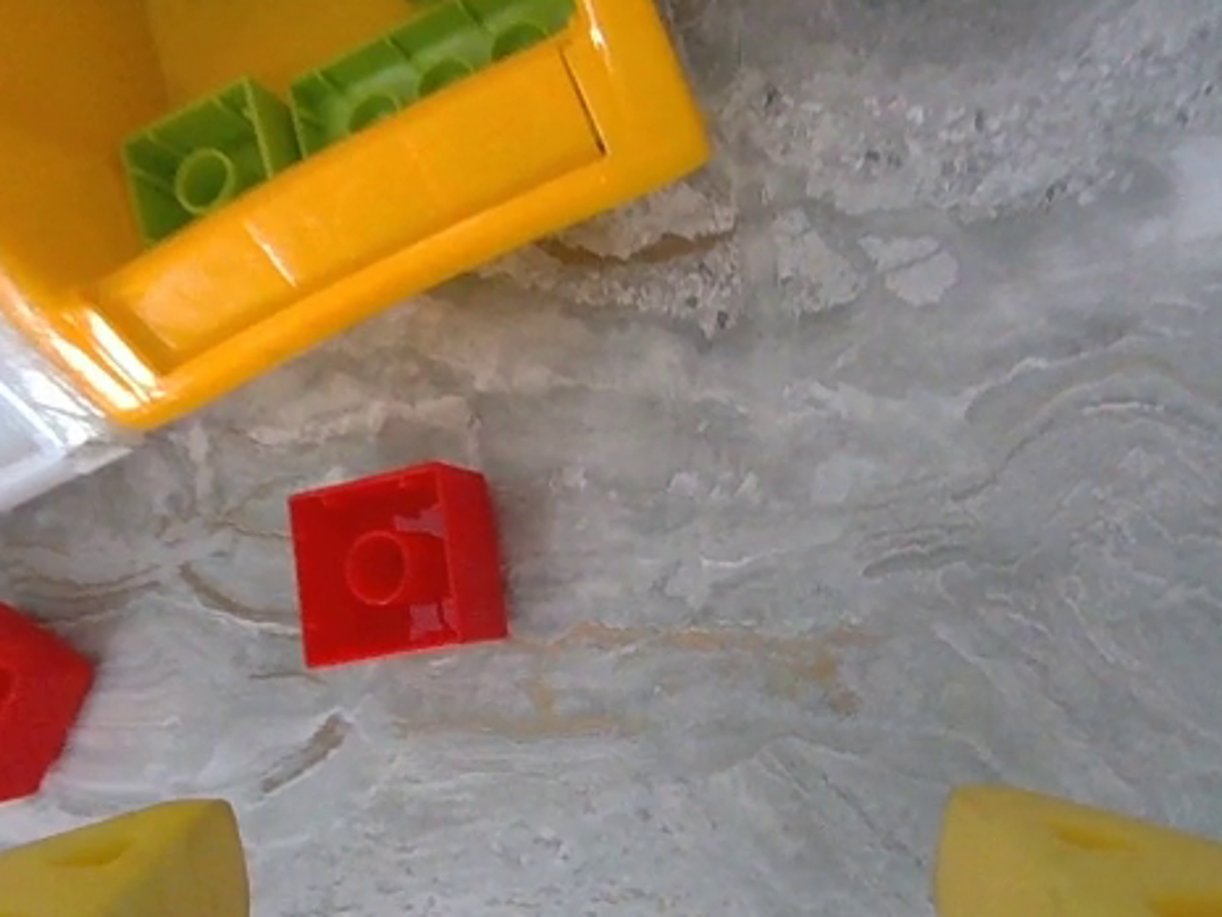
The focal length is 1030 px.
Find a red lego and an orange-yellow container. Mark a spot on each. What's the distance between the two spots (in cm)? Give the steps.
Red lego: at (398, 553), depth ≈ 18.4 cm
Orange-yellow container: at (11, 19), depth ≈ 19.1 cm
Difference across the image ≈ 12.4 cm
Depth difference = 19.1 - 18.4 = 0.7 cm
Distance = √(difference across the image² + depth difference²) = √(12.4² + 0.7²) = 12.4 cm
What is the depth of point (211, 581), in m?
0.219
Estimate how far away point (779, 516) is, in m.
0.180
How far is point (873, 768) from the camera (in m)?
0.170
